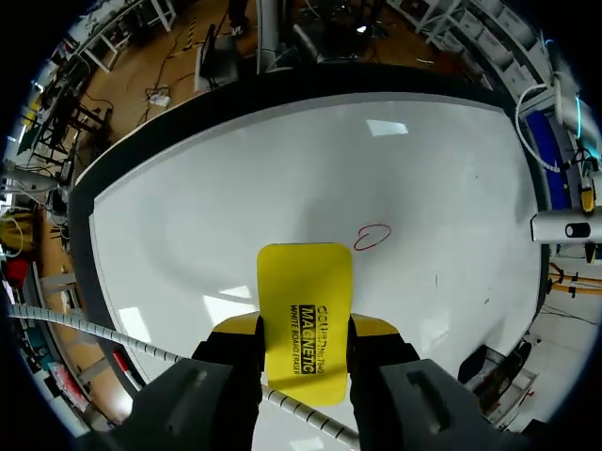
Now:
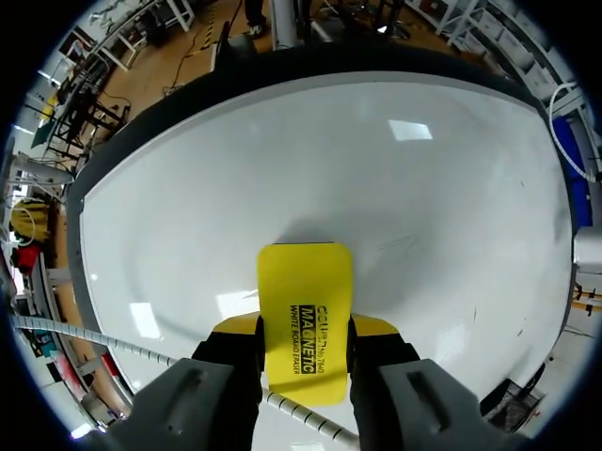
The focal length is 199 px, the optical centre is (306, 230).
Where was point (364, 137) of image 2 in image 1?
[343, 149]
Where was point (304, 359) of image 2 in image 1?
moved
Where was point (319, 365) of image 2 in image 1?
moved
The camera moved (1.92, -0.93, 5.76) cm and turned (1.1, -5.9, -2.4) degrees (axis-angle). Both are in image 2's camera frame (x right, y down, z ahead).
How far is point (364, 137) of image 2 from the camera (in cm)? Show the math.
Same point in image 1: (343, 149)
Lens distortion: too large to triangulate
Estimated depth: about 13.0 cm
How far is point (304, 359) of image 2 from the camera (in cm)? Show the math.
Same point in image 1: it moved, so can't triangulate
Estimated depth: about 8.7 cm
